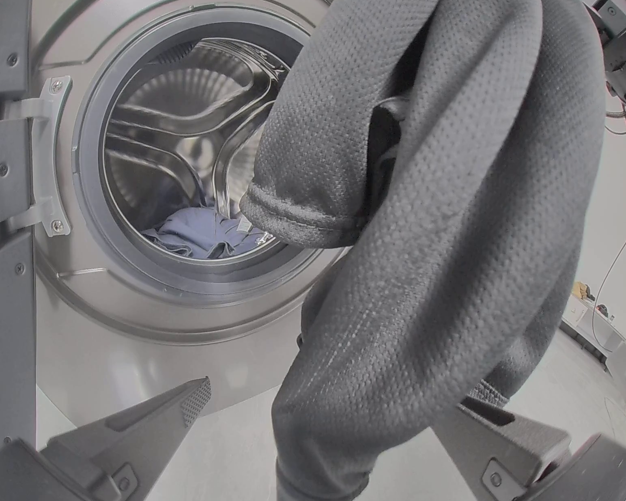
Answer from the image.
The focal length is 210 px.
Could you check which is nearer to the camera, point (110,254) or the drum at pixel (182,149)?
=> point (110,254)
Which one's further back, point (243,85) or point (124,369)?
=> point (243,85)
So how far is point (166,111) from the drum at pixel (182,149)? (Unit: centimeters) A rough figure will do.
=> 9 centimeters
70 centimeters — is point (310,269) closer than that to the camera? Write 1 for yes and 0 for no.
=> 1
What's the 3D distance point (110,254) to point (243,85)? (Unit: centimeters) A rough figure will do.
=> 46 centimeters
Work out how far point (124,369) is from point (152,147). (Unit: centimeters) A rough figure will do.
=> 40 centimeters
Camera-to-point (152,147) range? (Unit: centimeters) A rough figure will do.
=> 34 centimeters
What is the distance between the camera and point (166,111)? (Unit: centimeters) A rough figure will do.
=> 33 centimeters
